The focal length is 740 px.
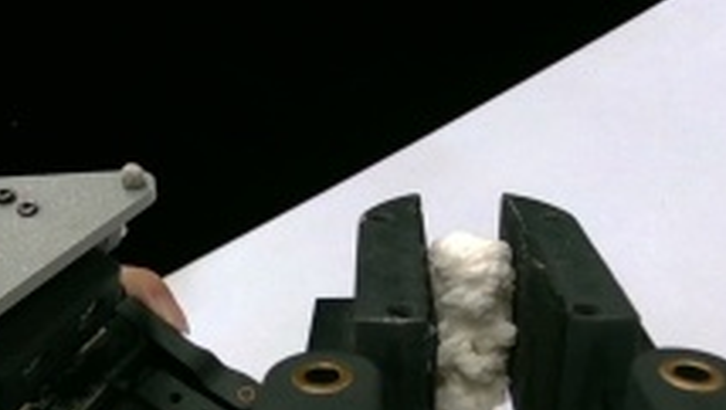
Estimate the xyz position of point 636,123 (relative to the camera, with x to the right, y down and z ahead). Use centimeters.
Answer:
(15.7, -4.7, 41.7)

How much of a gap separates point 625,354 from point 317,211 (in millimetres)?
417

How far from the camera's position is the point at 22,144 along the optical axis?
1.07 meters

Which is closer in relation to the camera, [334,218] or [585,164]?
[585,164]

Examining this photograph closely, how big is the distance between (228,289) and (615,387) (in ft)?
1.29

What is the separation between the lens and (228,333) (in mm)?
412

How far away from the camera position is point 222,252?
19.49 inches

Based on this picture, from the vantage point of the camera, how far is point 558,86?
49.6 cm

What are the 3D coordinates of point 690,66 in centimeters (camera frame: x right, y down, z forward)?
(20.1, -8.5, 44.3)

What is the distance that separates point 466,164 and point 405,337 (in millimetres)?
389

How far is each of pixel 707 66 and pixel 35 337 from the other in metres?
0.40

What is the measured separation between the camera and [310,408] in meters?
0.07

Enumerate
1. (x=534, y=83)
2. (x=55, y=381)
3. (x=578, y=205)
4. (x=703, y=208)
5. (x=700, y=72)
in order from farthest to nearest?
(x=534, y=83)
(x=700, y=72)
(x=578, y=205)
(x=703, y=208)
(x=55, y=381)

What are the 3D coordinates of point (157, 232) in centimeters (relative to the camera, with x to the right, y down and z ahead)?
(-32.0, 4.3, 117.4)

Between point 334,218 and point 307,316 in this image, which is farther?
point 334,218

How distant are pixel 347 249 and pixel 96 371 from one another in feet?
0.80

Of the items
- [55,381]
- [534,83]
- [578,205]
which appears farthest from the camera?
[534,83]

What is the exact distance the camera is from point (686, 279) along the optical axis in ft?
0.99

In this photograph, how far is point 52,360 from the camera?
0.18 metres

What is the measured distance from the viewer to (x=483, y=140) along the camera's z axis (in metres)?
0.48

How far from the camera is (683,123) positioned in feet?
1.30

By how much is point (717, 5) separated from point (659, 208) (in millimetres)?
227

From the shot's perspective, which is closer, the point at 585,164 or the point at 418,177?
the point at 585,164
